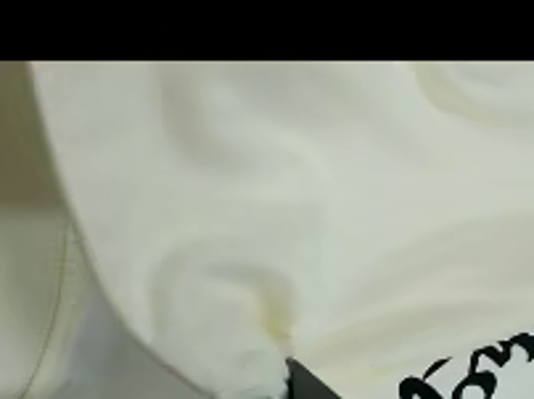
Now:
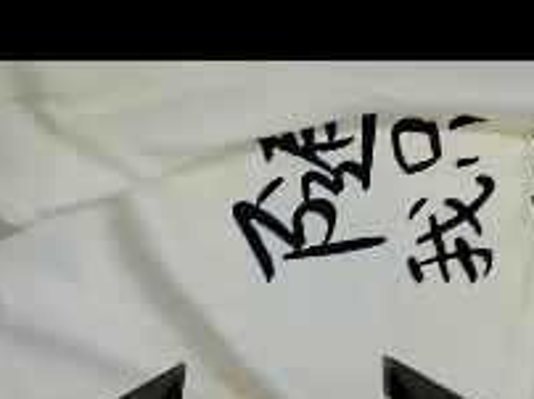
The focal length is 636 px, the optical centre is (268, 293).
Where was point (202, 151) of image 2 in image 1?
[384, 330]
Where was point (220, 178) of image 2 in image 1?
[395, 355]
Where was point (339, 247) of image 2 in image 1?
out of view
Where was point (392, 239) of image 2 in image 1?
out of view
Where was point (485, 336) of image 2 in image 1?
out of view
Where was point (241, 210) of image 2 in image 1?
[407, 386]
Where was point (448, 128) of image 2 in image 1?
out of view
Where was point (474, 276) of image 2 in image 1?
out of view
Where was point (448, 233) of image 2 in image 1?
out of view
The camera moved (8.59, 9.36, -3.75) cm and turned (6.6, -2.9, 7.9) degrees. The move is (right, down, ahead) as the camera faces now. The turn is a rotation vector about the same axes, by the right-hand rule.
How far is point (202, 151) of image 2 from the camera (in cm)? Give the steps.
Match in image 1: (384, 330)
Lens distortion: small
Without the rotation = (384, 330) rotated by (-6.6, 2.9, -7.9) degrees = (428, 386)
Disparity in y = 386 − 151 = 235 px
Pixels from centre = 386 − 293 = 93 px
Depth = (focal length × move down − pixels from centre × move ahead) ÷ disparity = (636 × 9.36 − 93 × (-3.75)) ÷ 235 = (5952.96 − (-348.75)) ÷ 235 = 6301.71 ÷ 235 = 26.8 cm
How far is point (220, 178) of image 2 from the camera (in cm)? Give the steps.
Match in image 1: (395, 355)
Lens distortion: small
Without the rotation = (395, 355) rotated by (-6.6, 2.9, -7.9) degrees = (444, 410)
Disparity in y = 410 − 178 = 232 px
Pixels from centre = 410 − 293 = 117 px
Depth = (focal length × move down − pixels from centre × move ahead) ÷ disparity = (636 × 9.36 − 117 × (-3.75)) ÷ 232 = (5952.96 − (-438.75)) ÷ 232 = 6391.71 ÷ 232 = 27.6 cm
